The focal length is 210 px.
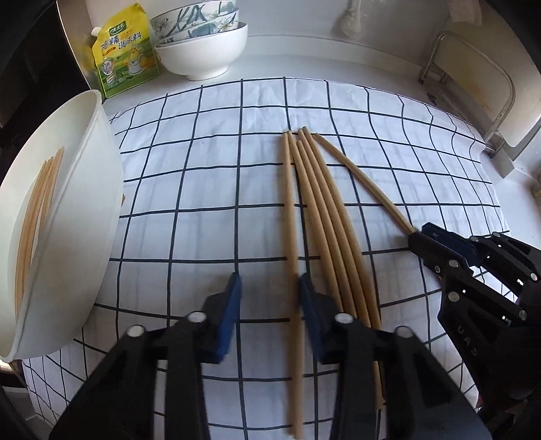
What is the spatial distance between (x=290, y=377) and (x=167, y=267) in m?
0.108

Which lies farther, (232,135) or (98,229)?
(232,135)

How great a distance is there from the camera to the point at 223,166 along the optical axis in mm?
162

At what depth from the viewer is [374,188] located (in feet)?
0.503

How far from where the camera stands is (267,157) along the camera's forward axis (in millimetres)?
167

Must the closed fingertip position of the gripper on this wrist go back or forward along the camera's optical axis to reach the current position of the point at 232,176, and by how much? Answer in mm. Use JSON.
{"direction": "forward", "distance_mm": 28}

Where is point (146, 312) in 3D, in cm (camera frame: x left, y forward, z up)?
(8.5, 11.5, -5.9)

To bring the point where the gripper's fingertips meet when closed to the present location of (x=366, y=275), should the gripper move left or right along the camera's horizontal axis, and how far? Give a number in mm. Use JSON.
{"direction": "right", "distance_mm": 64}

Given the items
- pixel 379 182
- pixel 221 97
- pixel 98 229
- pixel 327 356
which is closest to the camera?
pixel 327 356

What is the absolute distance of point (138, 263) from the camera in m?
0.129

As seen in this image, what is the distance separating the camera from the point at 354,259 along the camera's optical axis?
5.13 inches

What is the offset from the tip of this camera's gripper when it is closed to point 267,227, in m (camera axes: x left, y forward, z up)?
(0.001, 0.010, 0.035)

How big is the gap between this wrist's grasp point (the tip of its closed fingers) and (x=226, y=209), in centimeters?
5.9

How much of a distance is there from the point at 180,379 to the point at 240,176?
0.465 ft

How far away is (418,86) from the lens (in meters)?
0.269

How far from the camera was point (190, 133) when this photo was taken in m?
0.178

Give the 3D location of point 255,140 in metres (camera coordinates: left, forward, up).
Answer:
(0.013, 0.175, 0.078)

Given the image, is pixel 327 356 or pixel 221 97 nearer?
pixel 327 356

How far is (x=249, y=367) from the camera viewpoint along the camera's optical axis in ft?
0.341

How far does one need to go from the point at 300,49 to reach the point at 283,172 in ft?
0.981

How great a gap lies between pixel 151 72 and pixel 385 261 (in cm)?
43.8

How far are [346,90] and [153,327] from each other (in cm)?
27.9

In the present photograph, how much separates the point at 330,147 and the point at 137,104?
244 millimetres

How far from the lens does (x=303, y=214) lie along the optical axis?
0.145m

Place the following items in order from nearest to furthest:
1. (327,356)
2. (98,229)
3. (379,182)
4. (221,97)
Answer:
(327,356)
(98,229)
(379,182)
(221,97)

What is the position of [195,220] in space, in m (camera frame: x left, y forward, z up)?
(0.054, 0.143, 0.004)

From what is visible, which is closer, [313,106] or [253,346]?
[253,346]
